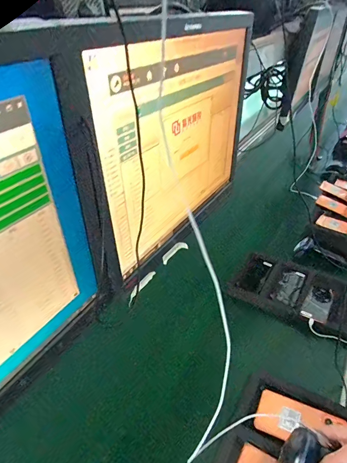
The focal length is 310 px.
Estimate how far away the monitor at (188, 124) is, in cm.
45.1
